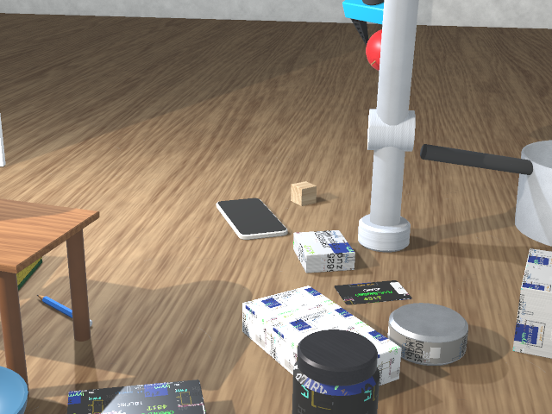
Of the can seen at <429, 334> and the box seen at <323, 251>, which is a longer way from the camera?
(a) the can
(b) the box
b
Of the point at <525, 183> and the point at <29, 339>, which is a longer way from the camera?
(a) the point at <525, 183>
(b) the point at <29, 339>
a
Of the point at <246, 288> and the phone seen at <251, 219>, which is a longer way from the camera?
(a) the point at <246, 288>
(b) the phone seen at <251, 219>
b
